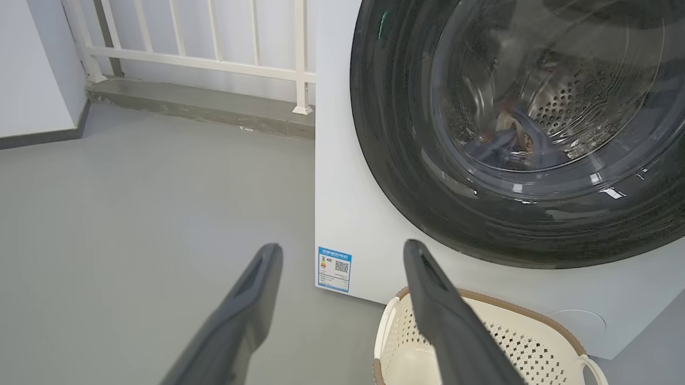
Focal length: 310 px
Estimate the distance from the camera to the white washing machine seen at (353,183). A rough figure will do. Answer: ~18 inches
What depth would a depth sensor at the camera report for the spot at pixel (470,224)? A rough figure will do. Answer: ~16 inches
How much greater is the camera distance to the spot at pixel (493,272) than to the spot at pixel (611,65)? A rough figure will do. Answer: ~6 inches
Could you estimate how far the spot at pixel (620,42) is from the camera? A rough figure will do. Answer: ~12 inches
